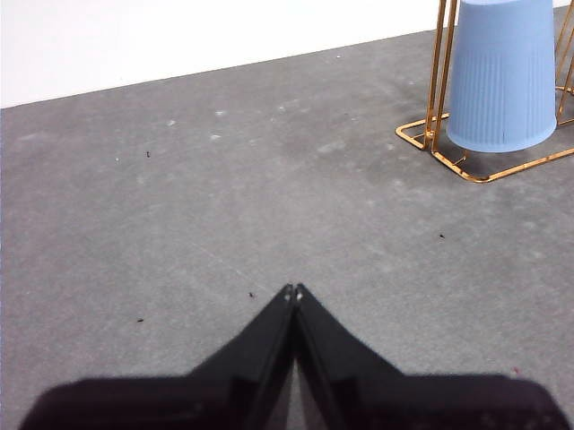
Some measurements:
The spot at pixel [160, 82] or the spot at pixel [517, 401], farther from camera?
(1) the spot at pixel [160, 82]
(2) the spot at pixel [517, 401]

1

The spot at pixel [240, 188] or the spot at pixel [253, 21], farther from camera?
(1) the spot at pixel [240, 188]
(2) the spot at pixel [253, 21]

2

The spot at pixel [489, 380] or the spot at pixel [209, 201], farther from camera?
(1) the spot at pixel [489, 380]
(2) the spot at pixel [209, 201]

2

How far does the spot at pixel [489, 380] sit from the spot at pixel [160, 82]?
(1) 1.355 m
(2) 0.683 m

2

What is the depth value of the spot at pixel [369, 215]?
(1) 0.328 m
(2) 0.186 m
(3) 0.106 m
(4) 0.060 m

1

